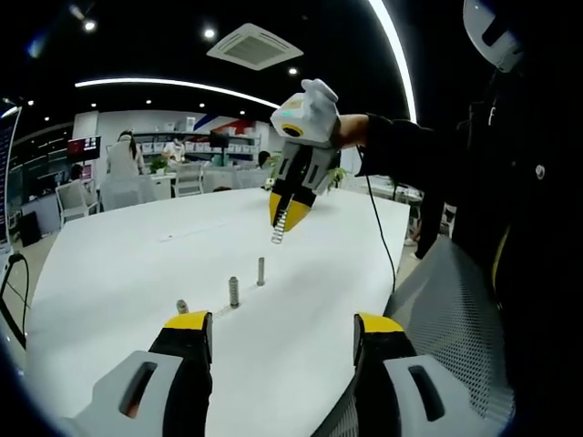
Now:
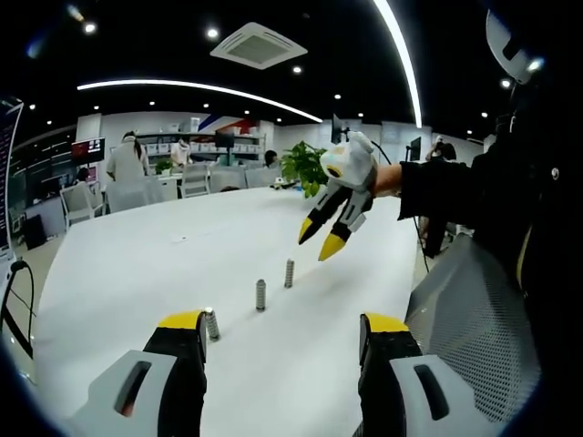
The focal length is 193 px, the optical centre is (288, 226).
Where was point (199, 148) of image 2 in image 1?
[194, 148]
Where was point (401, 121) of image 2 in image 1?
hidden
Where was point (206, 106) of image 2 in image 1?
[202, 105]
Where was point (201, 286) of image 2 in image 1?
[184, 282]
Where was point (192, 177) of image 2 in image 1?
[186, 177]
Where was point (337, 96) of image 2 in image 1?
hidden
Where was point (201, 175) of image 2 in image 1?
[195, 175]
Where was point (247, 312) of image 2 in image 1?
[223, 308]
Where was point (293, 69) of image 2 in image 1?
[289, 71]
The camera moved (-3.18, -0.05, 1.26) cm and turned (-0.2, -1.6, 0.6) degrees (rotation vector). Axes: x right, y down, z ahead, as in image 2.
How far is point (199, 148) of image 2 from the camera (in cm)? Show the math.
Same point in image 1: (194, 148)
Lens distortion: too large to triangulate
Depth by eye ≈ 480.7 cm
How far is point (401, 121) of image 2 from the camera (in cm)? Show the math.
Same point in image 1: hidden, so can't triangulate
Depth by eye ≈ 460.4 cm
